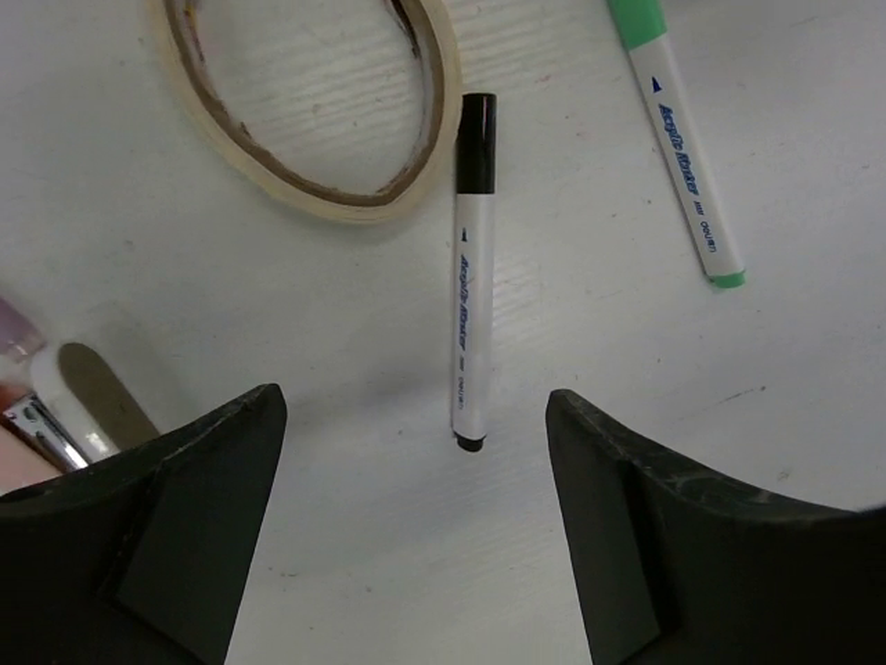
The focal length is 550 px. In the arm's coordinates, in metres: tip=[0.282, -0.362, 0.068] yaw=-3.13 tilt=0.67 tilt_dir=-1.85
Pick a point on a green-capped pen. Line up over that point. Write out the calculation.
Green-capped pen: at (681, 139)
Where the gripper would land: (389, 352)
Offset right in the picture ≈ 0.098 m
Offset up in the picture ≈ 0.073 m
Picture right, in the arm's axes = (cos(yaw), sin(yaw)) = (cos(-3.13), sin(-3.13)) = (-1.000, -0.012)
Picture up, in the arm's axes = (-sin(yaw), cos(yaw)) = (0.012, -1.000)
Move = offset right × picture right + offset up × picture up = 0.098 × (-1.000, -0.012) + 0.073 × (0.012, -1.000) = (-0.097, -0.074) m
Goal = tip + move = (0.282, -0.362) + (-0.097, -0.074) = (0.185, -0.436) m
Distance to move = √((-0.097)² + (-0.074)²) = 0.122 m
Lined up to begin with (within 0.02 m)? 0.122 ≥ 0.02, so no
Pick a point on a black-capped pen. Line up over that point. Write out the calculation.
Black-capped pen: at (469, 276)
Where the gripper would land: (389, 352)
Offset right in the picture ≈ 0.026 m
Offset up in the picture ≈ 0.029 m
Picture right, in the arm's axes = (cos(yaw), sin(yaw)) = (cos(-3.13), sin(-3.13)) = (-1.000, -0.012)
Picture up, in the arm's axes = (-sin(yaw), cos(yaw)) = (0.012, -1.000)
Move = offset right × picture right + offset up × picture up = 0.026 × (-1.000, -0.012) + 0.029 × (0.012, -1.000) = (-0.026, -0.029) m
Goal = tip + move = (0.282, -0.362) + (-0.026, -0.029) = (0.256, -0.391) m
Distance to move = √((-0.026)² + (-0.029)²) = 0.039 m
Lined up to begin with (within 0.02 m)? 0.039 ≥ 0.02, so no
